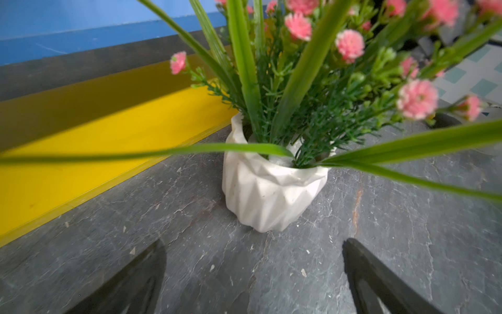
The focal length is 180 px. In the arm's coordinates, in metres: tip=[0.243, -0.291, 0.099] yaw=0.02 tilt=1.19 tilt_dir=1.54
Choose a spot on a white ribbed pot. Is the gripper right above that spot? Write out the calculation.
White ribbed pot: pixel (271, 192)
Spot straight below the gripper: (241, 277)
Gap right in the image ≈ 0.012 m
Gap up in the image ≈ 0.035 m
Image right, in the arm's axes = (cos(yaw), sin(yaw)) = (cos(0.02), sin(0.02)) = (1.000, 0.020)
Image up, in the arm's axes = (-sin(yaw), cos(yaw)) = (-0.020, 1.000)
Move = gap right * image right + gap up * image up = 0.012 * (1.000, 0.020) + 0.035 * (-0.020, 1.000) = (0.011, 0.035) m
New position = tip + move = (0.243, -0.291) + (0.011, 0.035) = (0.254, -0.256) m
Length of the move = sqrt(0.011^2 + 0.035^2) = 0.037 m
Lined up (within 0.02 m)? 0.037 >= 0.02, so no
